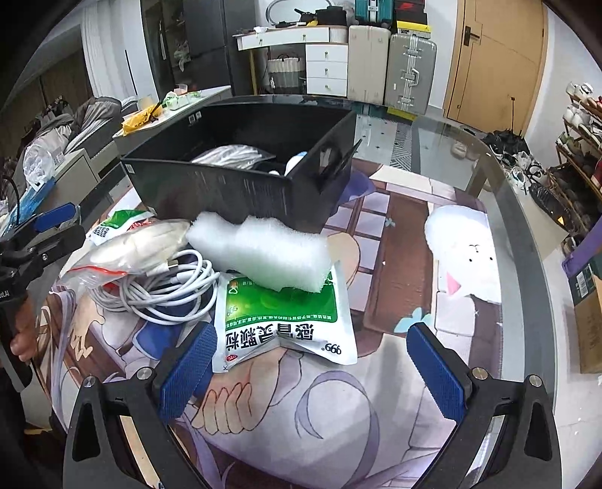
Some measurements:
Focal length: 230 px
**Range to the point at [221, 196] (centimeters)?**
12.6

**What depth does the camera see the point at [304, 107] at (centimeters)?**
17.2

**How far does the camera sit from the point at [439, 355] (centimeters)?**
7.6

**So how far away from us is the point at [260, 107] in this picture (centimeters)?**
18.4

